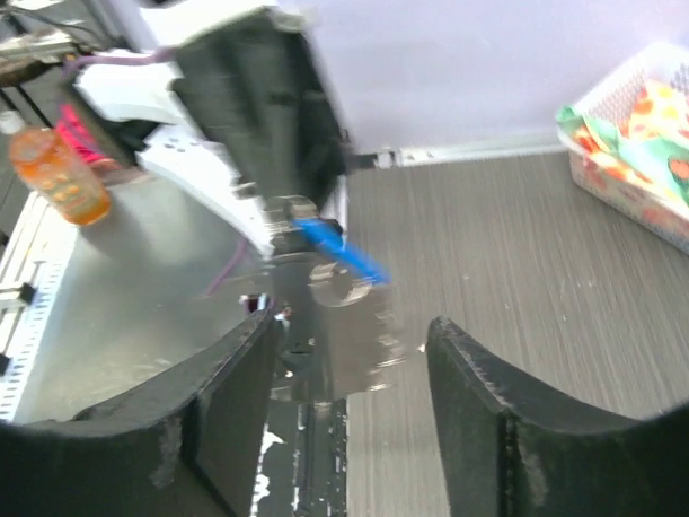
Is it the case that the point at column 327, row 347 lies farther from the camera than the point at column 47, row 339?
No.
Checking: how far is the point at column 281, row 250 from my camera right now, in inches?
9.0 inches.
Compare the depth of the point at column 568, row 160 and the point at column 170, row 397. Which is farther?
The point at column 568, row 160.
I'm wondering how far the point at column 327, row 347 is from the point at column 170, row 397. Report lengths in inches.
5.7 inches.
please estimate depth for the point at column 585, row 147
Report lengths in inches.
24.5 inches.
